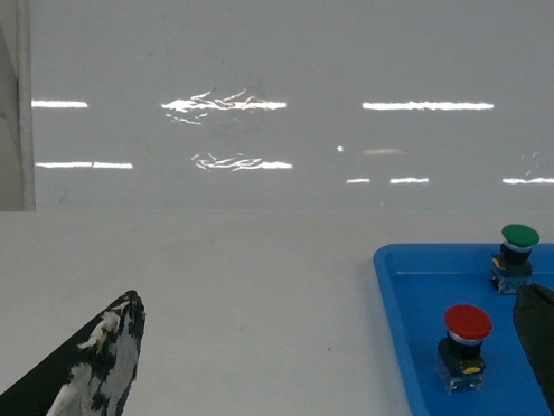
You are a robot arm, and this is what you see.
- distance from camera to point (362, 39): 26.1in.
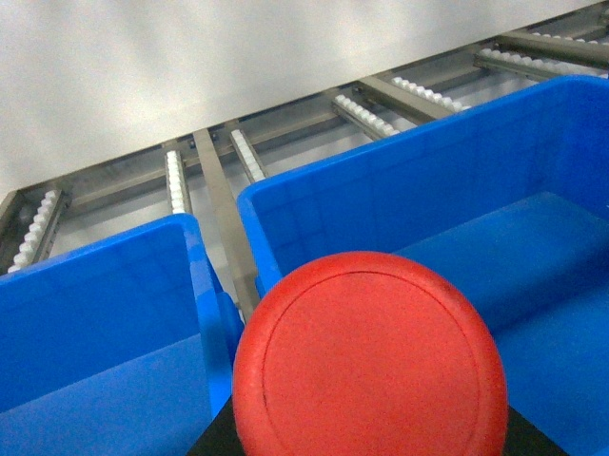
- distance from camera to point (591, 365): 13.9in.
